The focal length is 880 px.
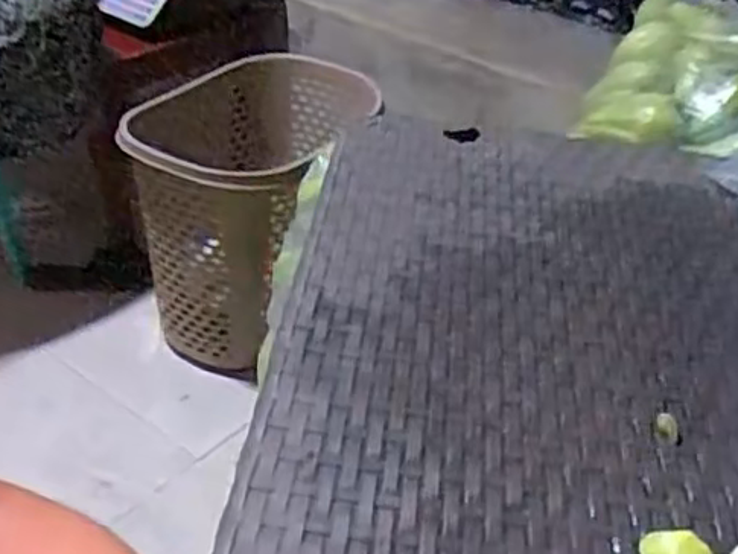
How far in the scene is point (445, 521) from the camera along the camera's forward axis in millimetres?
400

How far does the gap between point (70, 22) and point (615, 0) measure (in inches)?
37.86

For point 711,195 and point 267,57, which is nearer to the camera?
point 711,195

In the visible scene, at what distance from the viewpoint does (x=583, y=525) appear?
0.41 meters

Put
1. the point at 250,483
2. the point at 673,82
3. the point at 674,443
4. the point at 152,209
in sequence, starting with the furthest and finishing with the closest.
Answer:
the point at 152,209 > the point at 673,82 > the point at 674,443 > the point at 250,483

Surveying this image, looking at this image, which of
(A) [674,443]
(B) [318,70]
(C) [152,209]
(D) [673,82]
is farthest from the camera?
(B) [318,70]

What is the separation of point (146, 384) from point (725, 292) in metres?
1.05

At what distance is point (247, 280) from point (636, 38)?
0.65 meters

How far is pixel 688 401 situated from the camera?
475mm

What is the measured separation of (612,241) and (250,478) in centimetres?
31.0

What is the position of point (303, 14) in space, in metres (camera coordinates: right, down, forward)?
(-0.122, -0.488, 1.633)

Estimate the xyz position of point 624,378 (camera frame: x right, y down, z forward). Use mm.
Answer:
(142, 56, 489)

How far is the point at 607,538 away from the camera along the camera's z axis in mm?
402

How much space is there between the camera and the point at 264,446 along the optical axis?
42.0cm

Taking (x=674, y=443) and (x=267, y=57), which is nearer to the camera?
(x=674, y=443)

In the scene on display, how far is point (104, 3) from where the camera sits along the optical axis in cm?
146.3

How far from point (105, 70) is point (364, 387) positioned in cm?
104.4

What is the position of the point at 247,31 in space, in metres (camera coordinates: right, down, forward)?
(-0.210, -0.424, 1.515)

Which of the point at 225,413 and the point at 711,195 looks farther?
the point at 225,413

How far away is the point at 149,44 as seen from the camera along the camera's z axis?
1454 millimetres

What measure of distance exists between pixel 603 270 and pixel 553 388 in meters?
0.12

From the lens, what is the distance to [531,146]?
695 millimetres

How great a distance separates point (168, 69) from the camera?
146.6cm
